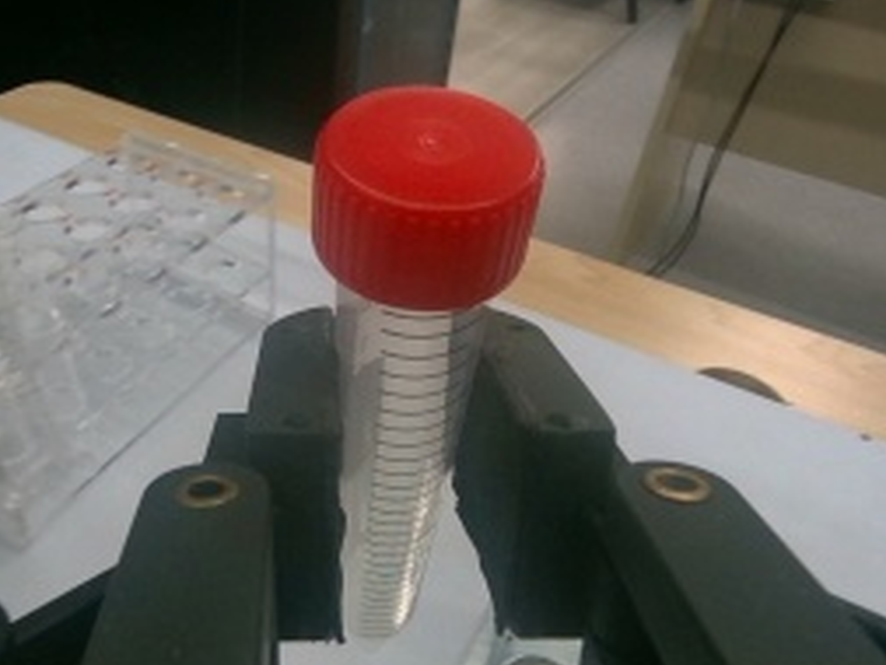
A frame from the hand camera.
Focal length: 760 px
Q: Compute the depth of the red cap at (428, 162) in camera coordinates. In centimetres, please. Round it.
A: 6 cm.
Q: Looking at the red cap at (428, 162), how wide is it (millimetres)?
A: 18 mm.
